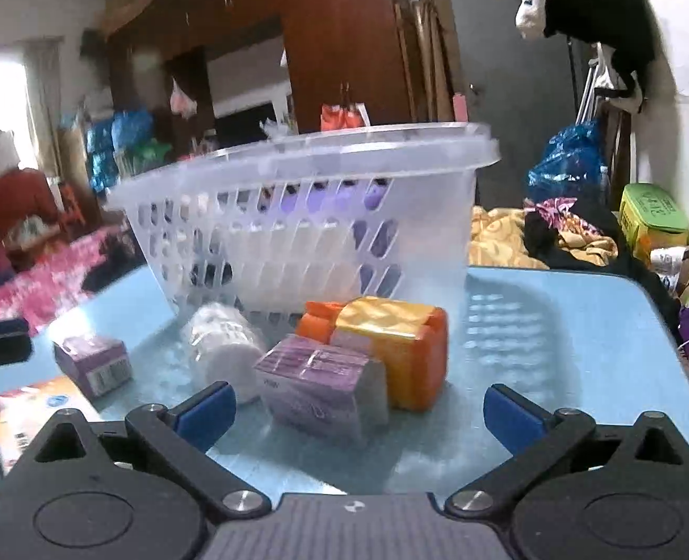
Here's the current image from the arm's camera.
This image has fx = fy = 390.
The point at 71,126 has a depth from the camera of 275 cm.
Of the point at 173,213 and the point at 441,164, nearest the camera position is the point at 441,164.
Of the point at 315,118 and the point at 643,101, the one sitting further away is the point at 315,118.
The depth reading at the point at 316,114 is 245 cm.
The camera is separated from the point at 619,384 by 18 cm.
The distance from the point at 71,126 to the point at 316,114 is 237 cm.
